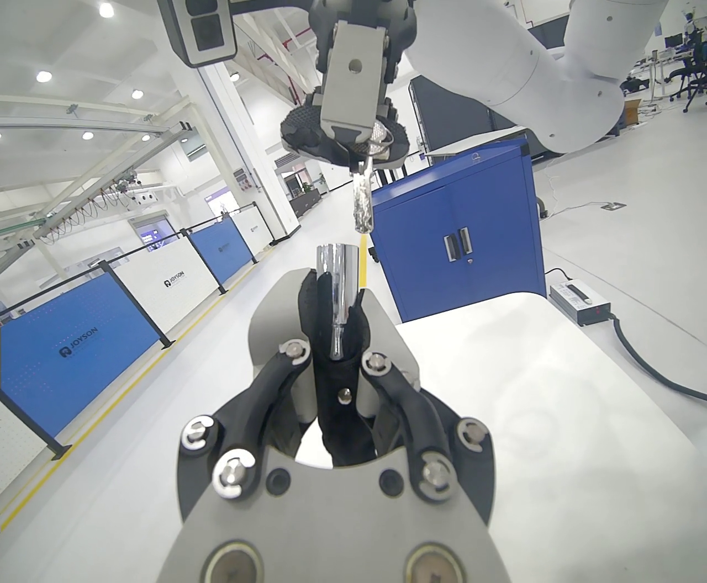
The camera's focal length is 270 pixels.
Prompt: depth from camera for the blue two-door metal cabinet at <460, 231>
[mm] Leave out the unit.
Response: 1009

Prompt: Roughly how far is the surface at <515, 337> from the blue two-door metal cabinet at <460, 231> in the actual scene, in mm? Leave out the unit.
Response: 673

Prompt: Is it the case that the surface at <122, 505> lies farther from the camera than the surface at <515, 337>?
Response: yes

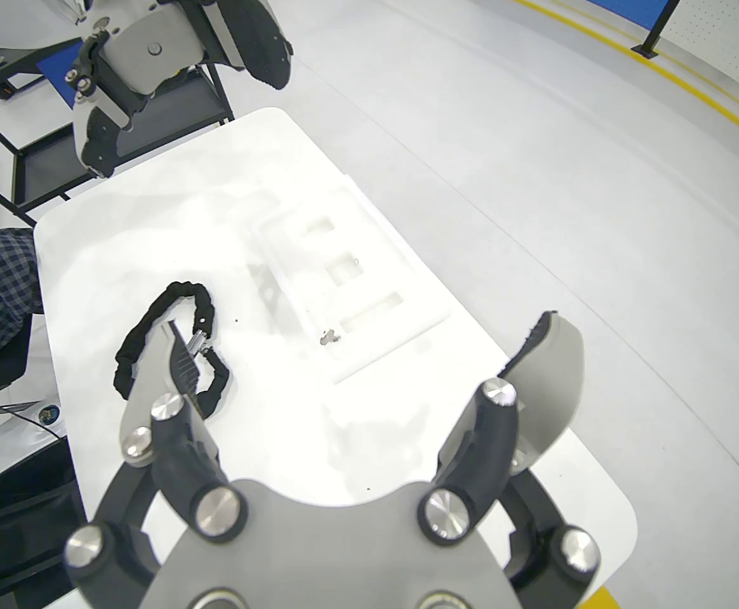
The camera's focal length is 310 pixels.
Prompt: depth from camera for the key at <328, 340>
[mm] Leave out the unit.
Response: 418

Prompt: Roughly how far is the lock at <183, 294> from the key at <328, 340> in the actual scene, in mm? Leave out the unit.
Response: 250

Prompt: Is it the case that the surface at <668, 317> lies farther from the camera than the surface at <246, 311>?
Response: yes

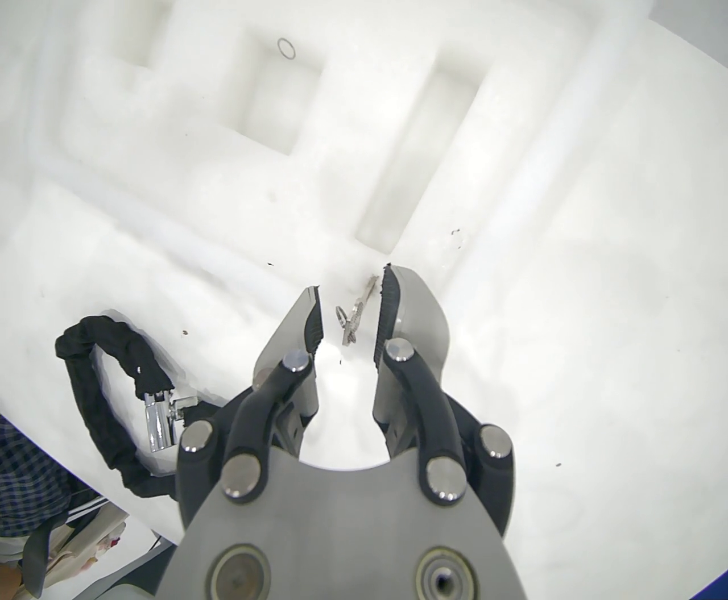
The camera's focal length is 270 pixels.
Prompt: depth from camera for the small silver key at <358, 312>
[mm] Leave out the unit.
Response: 148

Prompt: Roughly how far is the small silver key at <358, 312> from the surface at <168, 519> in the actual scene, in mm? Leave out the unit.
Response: 365

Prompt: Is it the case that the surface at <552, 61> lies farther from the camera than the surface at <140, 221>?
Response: no

